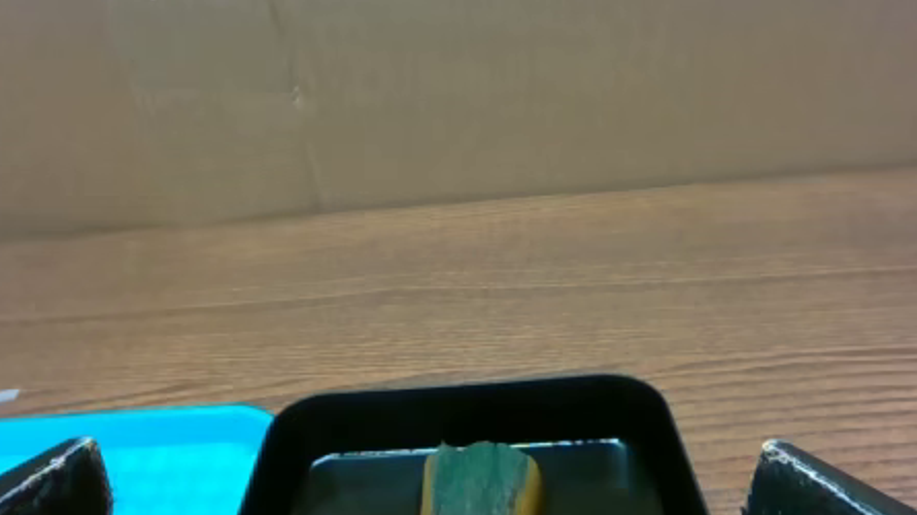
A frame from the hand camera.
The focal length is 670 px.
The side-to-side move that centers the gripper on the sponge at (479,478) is 0.023 m to the right.
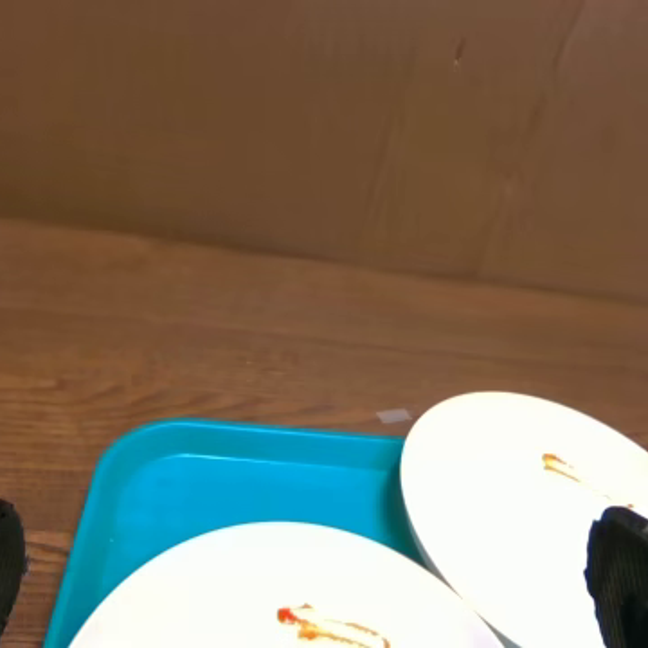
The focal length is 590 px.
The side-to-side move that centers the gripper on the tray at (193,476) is 0.063 m to the left.
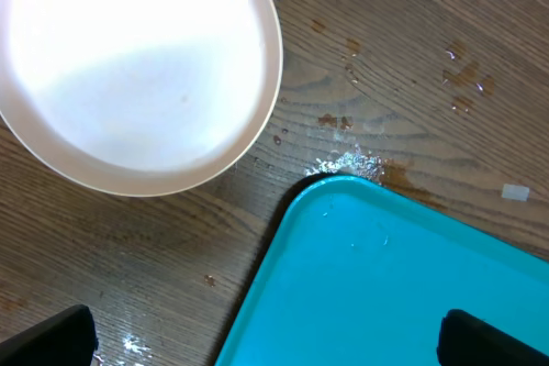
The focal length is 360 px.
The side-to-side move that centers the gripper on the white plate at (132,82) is 0.095 m to the left.
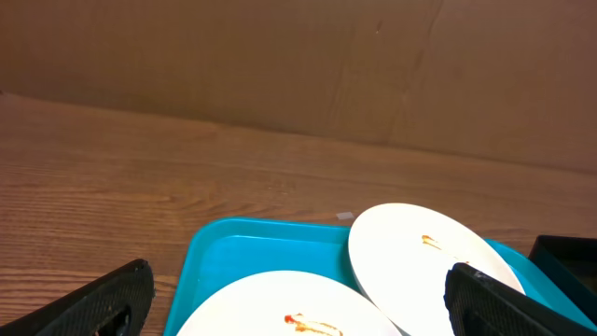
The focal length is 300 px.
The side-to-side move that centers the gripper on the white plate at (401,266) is 0.116 m to the right.
